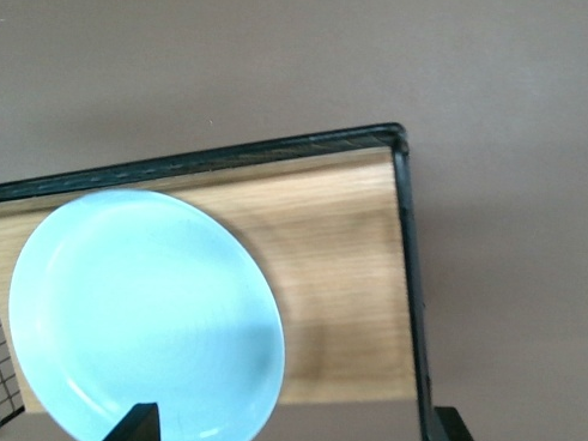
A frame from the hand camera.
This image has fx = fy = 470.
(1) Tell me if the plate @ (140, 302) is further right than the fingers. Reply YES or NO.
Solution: NO
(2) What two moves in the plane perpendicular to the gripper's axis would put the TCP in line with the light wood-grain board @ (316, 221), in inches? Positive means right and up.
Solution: [0.1, 2.5]
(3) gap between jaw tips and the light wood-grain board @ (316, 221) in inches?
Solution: 5.3
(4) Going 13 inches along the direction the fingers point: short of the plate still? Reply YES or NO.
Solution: NO
